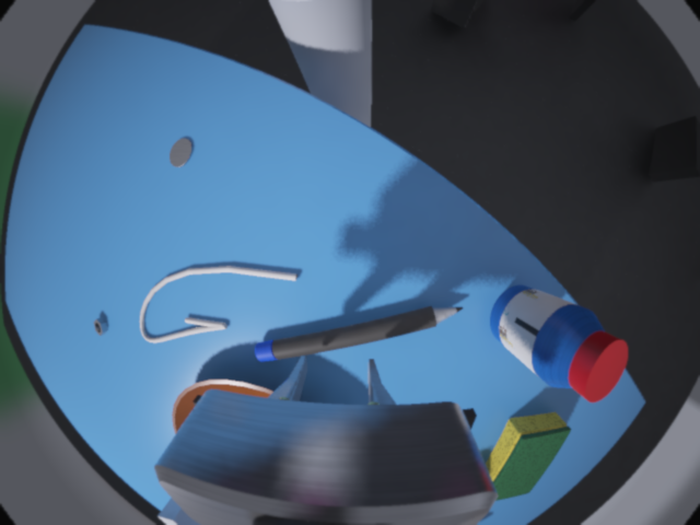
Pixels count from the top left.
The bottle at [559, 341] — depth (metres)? 0.089
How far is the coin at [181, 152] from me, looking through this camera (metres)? 0.158
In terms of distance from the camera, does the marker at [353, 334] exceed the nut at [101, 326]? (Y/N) N.
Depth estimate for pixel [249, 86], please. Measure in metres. 0.151
